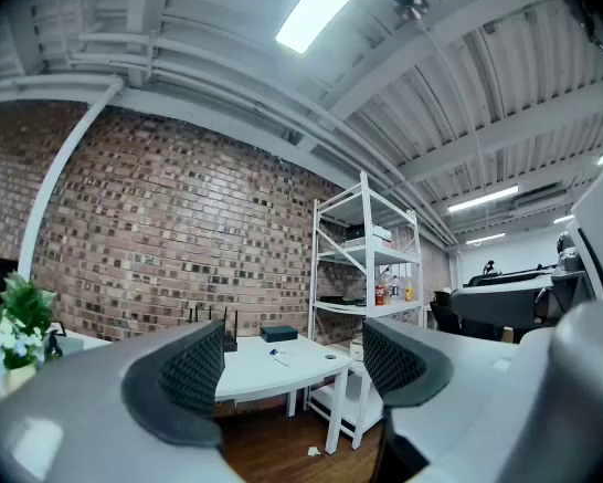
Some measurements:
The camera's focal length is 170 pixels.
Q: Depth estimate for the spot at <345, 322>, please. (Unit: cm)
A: Looks like 161.1 centimeters.
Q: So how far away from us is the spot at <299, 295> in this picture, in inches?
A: Roughly 54.5 inches from the viewpoint.
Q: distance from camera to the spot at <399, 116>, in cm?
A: The spot at <399, 116> sits about 153.1 centimeters away.
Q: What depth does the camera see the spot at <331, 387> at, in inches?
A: I'd estimate 49.3 inches.
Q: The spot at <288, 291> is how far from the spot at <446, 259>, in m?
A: roughly 6.674 meters
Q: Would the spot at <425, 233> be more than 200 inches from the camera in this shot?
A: No.
